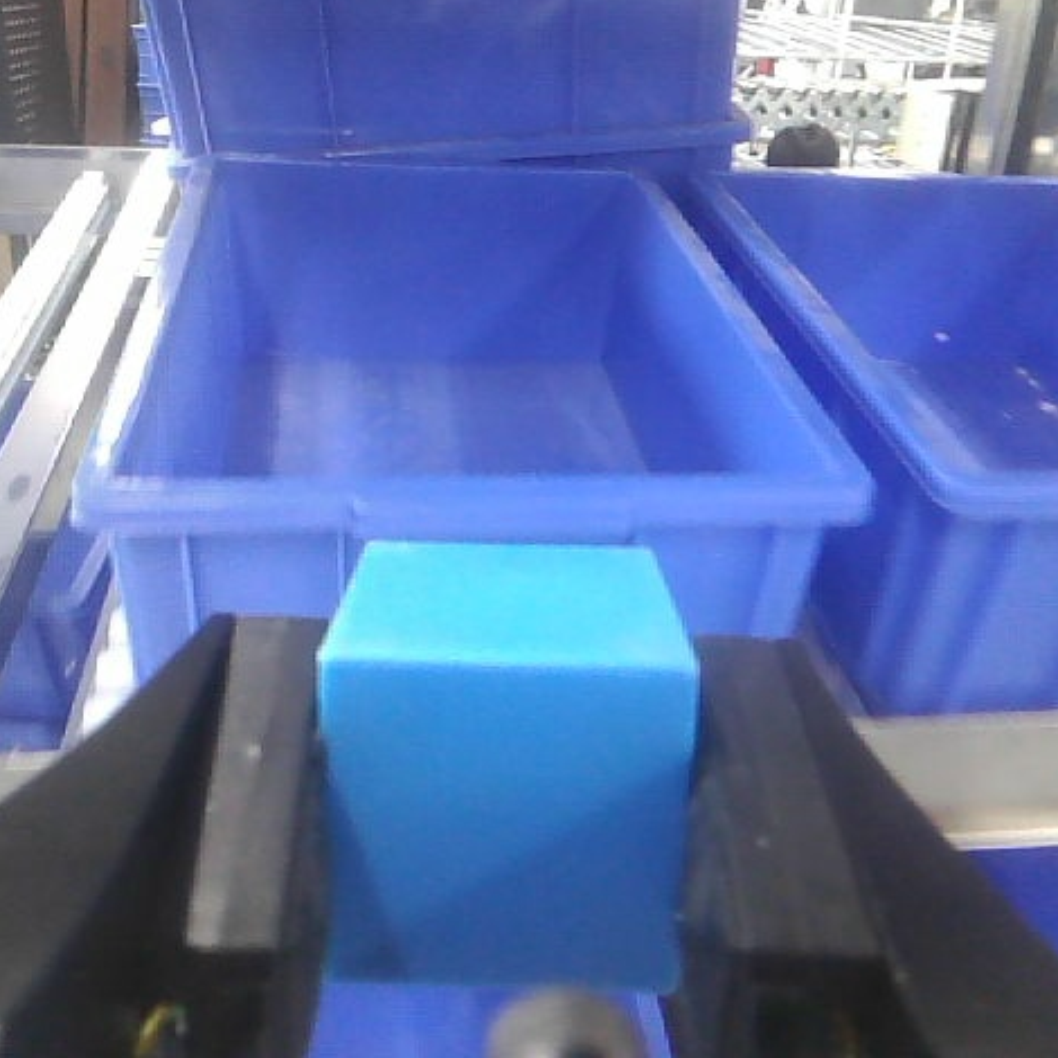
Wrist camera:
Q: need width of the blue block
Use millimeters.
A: 33 mm
